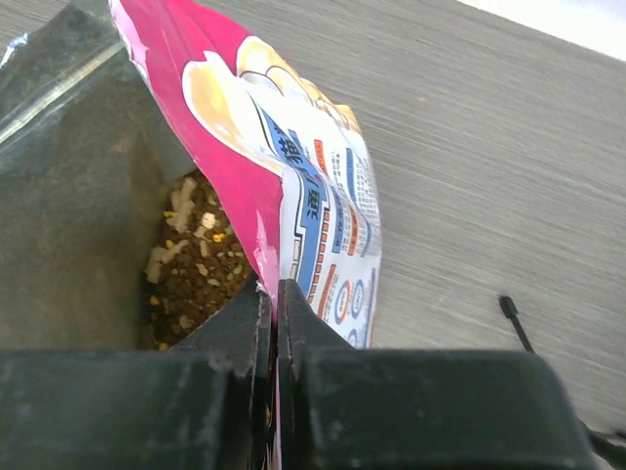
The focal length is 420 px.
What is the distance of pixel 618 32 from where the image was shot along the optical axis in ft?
1.572

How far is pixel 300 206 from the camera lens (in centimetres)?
13.3

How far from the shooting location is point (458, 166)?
466 mm

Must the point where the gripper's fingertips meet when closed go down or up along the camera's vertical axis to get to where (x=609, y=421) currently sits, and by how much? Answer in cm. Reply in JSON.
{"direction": "down", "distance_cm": 17.8}

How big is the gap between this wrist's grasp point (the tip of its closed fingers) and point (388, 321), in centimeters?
32.1

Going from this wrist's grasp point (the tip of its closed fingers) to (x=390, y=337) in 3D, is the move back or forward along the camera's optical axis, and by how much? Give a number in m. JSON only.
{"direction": "forward", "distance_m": 0.298}

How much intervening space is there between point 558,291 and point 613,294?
0.061m

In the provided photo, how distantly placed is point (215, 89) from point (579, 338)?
0.483 m

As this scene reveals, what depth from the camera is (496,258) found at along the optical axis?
1.516 ft

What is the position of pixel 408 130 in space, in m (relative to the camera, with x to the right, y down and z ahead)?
(0.102, -0.113, 0.464)

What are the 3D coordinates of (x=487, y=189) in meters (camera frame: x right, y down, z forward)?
(0.187, -0.049, 0.467)

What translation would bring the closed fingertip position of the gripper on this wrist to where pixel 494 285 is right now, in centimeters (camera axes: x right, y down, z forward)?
(20.4, 3.6, 31.1)

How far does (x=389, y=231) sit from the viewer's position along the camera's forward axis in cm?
45.5

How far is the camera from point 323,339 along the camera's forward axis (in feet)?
0.295

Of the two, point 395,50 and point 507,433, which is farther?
point 395,50

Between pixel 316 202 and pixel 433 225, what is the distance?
34.4 centimetres

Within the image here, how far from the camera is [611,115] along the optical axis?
48.5 centimetres

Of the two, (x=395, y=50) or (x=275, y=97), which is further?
(x=395, y=50)

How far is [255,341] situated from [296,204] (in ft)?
0.177

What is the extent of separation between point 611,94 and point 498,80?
128 millimetres

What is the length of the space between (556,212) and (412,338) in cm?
20.7

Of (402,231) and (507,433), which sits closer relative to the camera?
(507,433)

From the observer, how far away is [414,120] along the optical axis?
0.466 metres

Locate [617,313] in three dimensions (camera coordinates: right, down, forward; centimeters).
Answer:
(32.4, 8.4, 46.9)

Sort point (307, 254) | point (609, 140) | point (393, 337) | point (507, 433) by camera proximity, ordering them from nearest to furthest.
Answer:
point (507, 433) < point (307, 254) < point (393, 337) < point (609, 140)

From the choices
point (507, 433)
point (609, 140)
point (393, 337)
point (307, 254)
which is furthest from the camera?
point (609, 140)

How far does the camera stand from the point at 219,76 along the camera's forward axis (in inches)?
5.16
